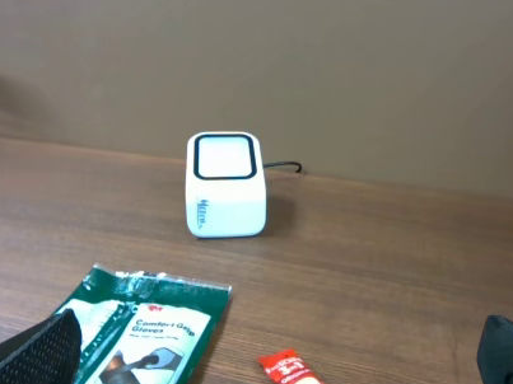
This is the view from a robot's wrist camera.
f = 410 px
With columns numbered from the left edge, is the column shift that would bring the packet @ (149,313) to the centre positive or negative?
positive

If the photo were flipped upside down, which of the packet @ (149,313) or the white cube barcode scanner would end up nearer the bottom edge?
the white cube barcode scanner

